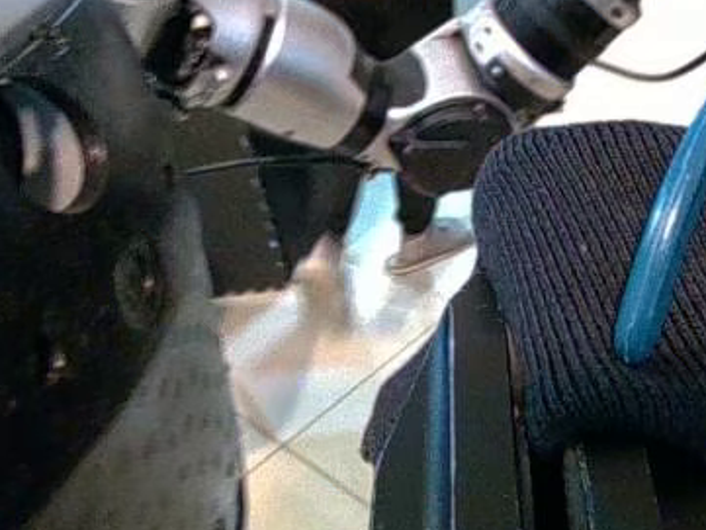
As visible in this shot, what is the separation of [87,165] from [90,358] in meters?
0.06

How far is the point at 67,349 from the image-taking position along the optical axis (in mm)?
234

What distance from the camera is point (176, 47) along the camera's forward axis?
33.5 cm

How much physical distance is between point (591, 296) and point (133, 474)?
219 mm

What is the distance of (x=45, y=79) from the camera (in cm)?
24.0

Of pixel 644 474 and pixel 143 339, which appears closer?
pixel 644 474

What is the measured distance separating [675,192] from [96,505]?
217 mm

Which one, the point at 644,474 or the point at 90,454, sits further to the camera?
the point at 90,454

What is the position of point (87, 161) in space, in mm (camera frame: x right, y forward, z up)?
(-81, 251, 33)

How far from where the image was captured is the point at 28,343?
8.75 inches

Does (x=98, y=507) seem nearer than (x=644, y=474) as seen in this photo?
No

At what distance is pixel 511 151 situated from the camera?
0.09m

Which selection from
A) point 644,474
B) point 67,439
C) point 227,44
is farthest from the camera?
point 227,44

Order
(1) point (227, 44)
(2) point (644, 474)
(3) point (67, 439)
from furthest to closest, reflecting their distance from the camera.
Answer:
1. (1) point (227, 44)
2. (3) point (67, 439)
3. (2) point (644, 474)

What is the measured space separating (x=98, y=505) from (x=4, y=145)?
108mm

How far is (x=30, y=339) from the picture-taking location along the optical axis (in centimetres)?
22.3

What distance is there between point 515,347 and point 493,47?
33.8 cm

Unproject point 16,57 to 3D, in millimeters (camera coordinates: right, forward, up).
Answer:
(-96, 234, 60)

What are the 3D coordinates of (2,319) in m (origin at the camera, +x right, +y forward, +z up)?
(-0.089, 0.216, -0.013)

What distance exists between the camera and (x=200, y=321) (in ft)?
1.02

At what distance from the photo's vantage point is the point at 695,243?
0.07 m

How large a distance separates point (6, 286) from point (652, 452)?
189 mm

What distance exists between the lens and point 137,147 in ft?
0.90
